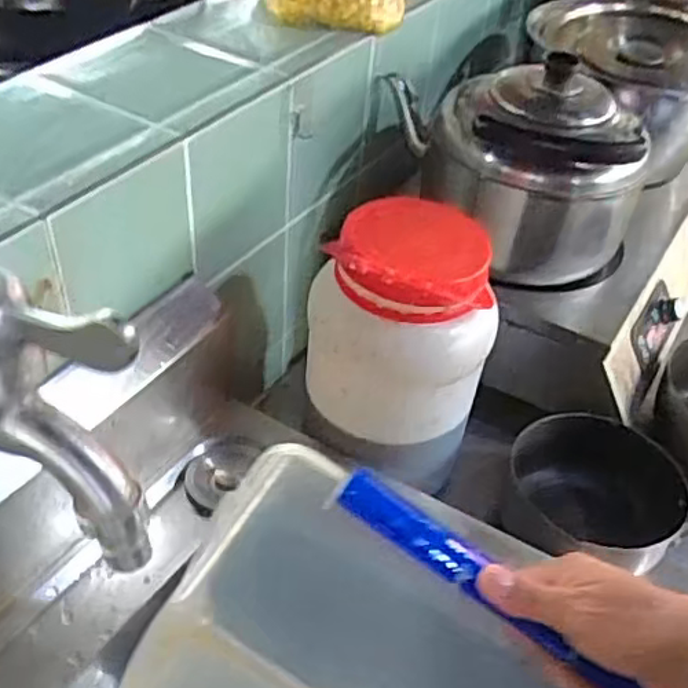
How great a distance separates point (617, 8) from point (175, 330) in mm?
752

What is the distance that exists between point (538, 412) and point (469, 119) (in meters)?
0.318

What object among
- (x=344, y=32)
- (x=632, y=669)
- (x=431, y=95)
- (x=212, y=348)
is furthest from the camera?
(x=431, y=95)

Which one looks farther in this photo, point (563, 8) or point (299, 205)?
point (563, 8)

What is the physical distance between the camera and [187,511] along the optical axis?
68.2 cm

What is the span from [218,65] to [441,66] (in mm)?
353

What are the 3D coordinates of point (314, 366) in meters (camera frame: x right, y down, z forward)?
(-0.027, 0.026, 0.738)

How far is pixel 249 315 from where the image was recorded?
2.858ft

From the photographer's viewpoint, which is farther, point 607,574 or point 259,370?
point 259,370

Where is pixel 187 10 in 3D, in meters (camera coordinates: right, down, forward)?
(-0.153, -0.316, 0.846)

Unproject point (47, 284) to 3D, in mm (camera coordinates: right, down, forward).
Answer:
(-213, -38, 583)

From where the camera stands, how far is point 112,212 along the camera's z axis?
800mm

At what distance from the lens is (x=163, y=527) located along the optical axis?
67.1cm

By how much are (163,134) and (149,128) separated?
1.4 centimetres

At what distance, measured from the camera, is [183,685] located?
499 millimetres

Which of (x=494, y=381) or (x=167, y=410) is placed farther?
(x=494, y=381)

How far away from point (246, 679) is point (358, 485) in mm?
179

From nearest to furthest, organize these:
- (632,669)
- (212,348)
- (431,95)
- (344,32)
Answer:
(632,669)
(212,348)
(344,32)
(431,95)

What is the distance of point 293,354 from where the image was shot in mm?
977

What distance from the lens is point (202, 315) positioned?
729mm

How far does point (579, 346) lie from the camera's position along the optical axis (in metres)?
0.827

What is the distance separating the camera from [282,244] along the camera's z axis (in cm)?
86.6

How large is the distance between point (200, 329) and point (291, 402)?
0.703 feet
